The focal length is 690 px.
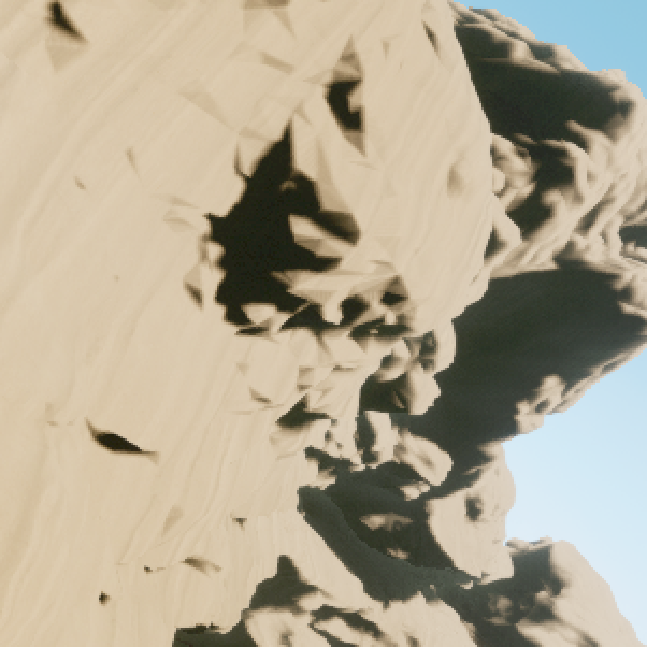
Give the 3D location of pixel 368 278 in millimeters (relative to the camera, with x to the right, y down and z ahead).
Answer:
(1352, -1229, 18559)

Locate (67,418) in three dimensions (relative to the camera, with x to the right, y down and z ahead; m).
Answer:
(-3.61, 1.38, 11.00)

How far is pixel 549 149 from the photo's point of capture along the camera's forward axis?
36139mm

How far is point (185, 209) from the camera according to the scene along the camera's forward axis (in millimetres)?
15379

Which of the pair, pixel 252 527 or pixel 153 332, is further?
pixel 252 527

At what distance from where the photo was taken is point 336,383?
20977 mm

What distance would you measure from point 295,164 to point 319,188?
80 centimetres

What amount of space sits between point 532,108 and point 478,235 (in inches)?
701

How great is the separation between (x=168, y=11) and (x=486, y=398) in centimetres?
4199

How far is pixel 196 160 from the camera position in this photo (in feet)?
49.4

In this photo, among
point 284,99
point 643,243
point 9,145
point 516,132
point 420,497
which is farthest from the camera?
point 420,497

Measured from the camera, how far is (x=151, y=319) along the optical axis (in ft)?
50.7

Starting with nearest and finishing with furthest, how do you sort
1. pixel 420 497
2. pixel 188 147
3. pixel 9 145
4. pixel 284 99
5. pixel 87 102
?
pixel 9 145
pixel 87 102
pixel 188 147
pixel 284 99
pixel 420 497

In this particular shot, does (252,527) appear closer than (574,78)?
Yes

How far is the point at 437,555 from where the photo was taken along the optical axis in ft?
177

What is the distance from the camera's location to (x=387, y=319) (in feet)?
65.7

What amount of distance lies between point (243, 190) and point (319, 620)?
38.7 m

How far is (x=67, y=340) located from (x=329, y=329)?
874cm

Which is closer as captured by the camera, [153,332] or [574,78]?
[153,332]

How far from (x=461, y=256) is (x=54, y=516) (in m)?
15.8

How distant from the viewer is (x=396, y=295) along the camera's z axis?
19.4 meters

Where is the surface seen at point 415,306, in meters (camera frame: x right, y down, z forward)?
(2.88, -0.53, 20.30)

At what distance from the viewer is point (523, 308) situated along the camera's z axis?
44693mm
